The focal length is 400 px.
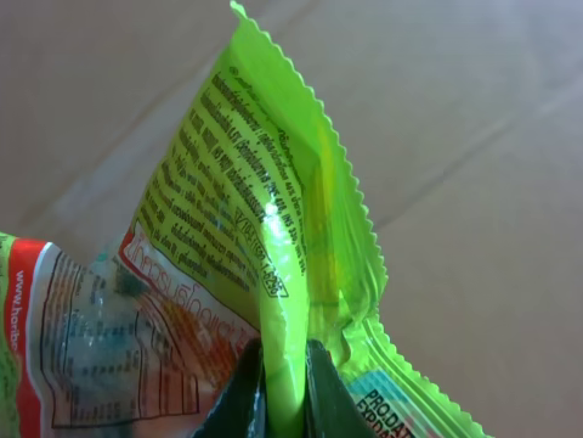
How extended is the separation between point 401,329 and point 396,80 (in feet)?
0.525

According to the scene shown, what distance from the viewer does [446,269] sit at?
0.851 ft

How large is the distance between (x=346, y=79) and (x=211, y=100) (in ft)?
0.467

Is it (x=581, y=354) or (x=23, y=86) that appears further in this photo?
(x=581, y=354)

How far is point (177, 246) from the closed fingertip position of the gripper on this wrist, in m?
0.048

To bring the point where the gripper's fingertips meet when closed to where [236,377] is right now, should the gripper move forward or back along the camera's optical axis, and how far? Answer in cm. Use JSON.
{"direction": "back", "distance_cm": 2.2}

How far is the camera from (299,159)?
3.94 inches

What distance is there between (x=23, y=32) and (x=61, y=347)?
0.184 m

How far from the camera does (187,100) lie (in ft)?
0.749

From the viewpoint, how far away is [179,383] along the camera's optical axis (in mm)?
125

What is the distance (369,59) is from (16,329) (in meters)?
0.213

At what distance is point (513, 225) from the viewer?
0.831 feet

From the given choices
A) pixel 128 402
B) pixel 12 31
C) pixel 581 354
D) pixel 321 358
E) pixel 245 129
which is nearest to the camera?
pixel 321 358

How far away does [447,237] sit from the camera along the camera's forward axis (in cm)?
25.4

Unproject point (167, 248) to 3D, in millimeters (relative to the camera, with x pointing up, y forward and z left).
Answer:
(-9, 122, 39)

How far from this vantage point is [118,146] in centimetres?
23.2

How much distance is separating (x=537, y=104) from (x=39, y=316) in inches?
10.84

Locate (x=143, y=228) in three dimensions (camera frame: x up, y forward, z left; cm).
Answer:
(-0.3, 12.7, 4.8)

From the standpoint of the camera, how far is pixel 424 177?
24.4cm

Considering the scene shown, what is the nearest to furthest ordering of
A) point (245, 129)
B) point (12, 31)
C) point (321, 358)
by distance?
point (321, 358), point (245, 129), point (12, 31)

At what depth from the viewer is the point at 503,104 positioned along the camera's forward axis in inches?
9.24

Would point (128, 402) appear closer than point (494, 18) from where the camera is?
Yes

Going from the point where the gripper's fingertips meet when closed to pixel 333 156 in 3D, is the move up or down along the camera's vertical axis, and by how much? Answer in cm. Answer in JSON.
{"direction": "up", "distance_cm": 5.0}

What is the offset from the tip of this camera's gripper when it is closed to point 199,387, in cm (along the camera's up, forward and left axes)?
(-1.8, 2.7, 2.7)

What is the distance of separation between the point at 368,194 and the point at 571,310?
163 millimetres

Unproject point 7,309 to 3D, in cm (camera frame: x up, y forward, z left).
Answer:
(-3.2, 13.7, 10.1)
